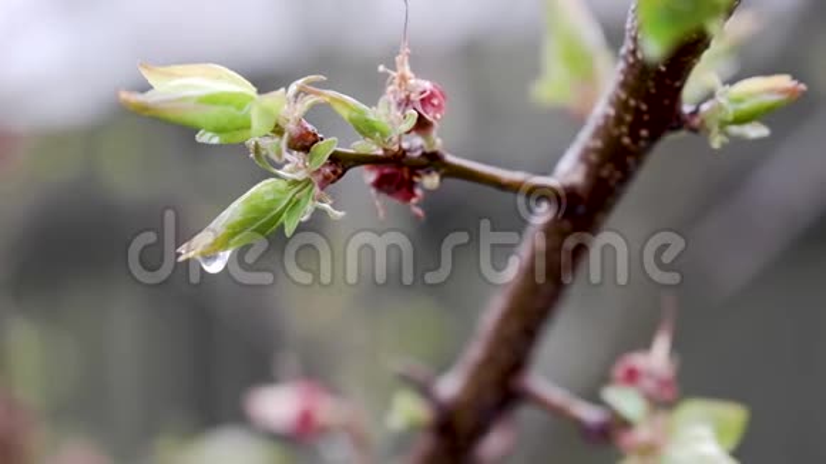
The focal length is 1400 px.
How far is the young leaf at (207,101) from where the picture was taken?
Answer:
13.4 centimetres.
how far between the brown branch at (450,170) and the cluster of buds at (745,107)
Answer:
3.4 centimetres.
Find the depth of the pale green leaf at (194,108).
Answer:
13.4 centimetres.
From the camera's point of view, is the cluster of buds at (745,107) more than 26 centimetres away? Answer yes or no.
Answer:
No.
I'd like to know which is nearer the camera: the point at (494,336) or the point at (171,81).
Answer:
The point at (171,81).
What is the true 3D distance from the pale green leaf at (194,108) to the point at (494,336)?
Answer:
6.9 centimetres.
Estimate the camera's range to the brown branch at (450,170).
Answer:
14.9 centimetres.
